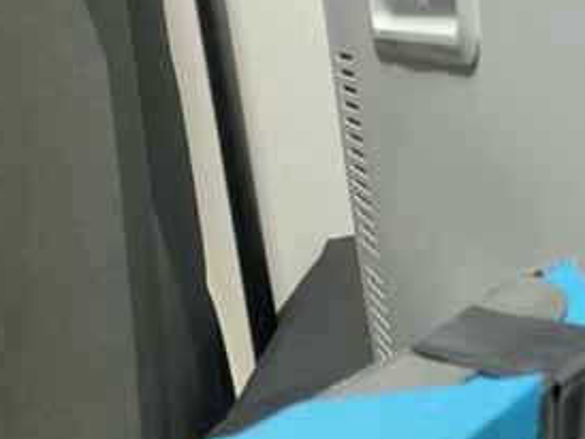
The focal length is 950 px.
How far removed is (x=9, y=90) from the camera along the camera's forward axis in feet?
2.521

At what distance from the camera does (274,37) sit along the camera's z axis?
1074 mm

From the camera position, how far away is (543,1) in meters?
0.249

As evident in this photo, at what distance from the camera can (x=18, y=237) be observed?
768 millimetres

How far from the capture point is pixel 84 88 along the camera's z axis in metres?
0.785

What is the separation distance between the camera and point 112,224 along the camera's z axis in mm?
794

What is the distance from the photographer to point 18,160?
0.775 metres
